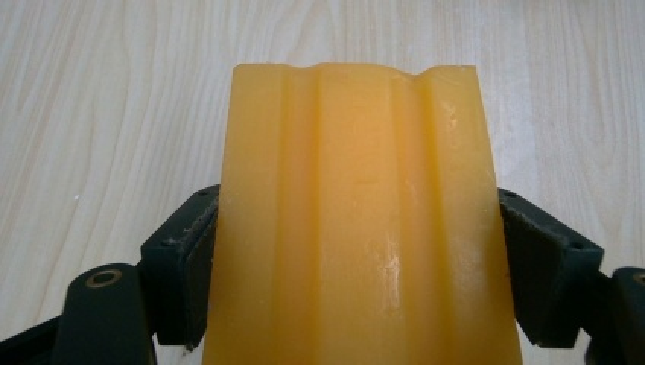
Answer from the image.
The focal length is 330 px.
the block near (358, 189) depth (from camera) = 78 millimeters
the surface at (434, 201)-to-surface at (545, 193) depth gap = 103 millimeters
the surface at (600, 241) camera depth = 174 millimeters
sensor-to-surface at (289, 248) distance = 76 millimeters
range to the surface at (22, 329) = 177 millimeters
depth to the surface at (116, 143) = 204 millimeters
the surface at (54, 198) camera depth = 197 millimeters
